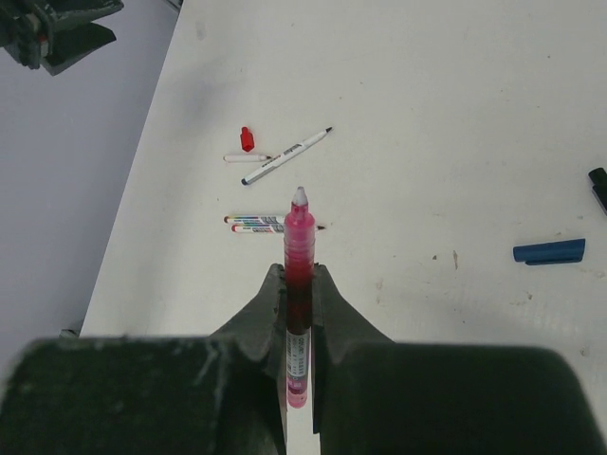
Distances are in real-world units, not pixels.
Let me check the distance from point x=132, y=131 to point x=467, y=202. 70.6 cm
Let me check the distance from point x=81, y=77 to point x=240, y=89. 36.9 cm
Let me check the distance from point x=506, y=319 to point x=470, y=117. 16.8 cm
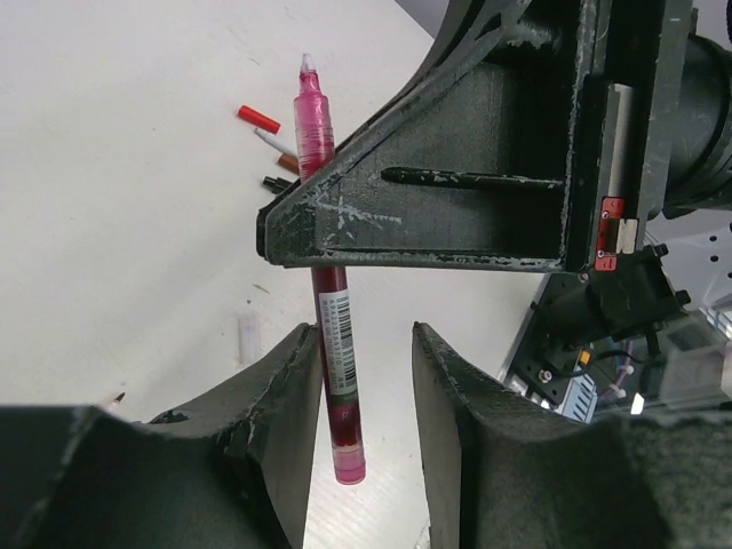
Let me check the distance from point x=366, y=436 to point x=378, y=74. 43.8 cm
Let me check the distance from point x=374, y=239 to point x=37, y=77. 40.4 cm
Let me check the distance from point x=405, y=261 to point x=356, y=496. 29.2 cm
